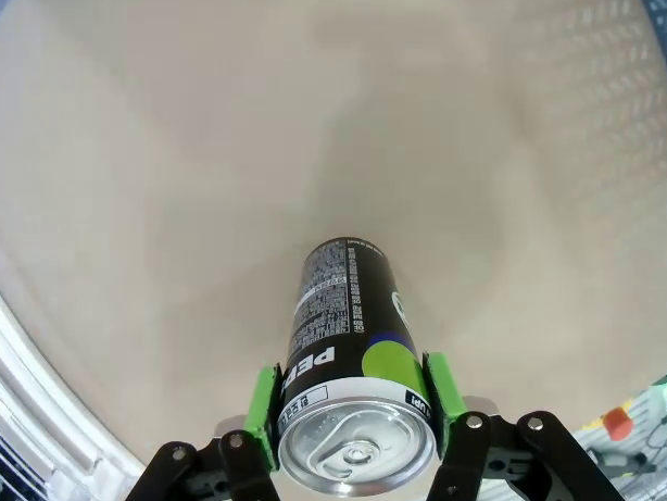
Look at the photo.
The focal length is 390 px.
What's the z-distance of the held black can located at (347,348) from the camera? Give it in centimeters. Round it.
13
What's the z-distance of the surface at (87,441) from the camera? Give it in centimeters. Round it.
34
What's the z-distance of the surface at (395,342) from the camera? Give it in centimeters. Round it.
13
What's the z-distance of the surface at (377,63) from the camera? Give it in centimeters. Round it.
21
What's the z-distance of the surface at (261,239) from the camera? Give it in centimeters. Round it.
25
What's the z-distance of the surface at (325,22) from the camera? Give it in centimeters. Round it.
20
